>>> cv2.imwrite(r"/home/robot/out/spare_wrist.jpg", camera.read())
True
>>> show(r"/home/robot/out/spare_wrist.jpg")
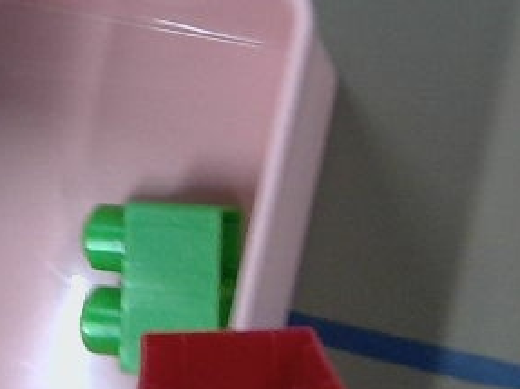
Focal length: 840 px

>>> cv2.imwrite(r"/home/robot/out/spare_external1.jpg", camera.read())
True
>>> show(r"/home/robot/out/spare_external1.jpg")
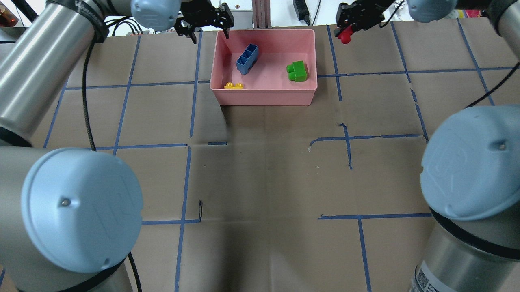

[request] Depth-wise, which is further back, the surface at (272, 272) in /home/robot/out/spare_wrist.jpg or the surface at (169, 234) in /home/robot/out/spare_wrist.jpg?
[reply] the surface at (169, 234) in /home/robot/out/spare_wrist.jpg
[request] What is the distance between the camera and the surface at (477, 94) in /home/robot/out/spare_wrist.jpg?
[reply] 12.3 inches
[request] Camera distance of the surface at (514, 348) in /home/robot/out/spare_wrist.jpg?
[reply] 12.3 inches
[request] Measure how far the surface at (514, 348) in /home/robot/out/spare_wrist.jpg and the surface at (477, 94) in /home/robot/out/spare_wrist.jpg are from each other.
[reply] 3.6 inches
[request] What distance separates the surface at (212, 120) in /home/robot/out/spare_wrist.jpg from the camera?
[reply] 13.3 inches
